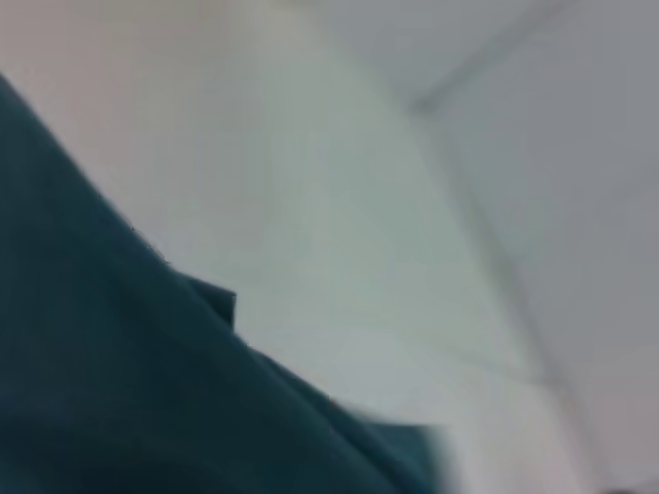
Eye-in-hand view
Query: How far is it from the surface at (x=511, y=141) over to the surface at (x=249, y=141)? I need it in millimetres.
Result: 687
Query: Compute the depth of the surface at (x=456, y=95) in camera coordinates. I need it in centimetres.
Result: 122.4
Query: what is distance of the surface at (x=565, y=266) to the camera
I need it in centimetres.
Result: 98.9
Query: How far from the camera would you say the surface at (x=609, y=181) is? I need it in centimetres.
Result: 98.1
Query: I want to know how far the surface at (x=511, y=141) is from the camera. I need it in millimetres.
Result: 1120
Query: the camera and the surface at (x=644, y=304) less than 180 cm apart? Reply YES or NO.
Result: YES
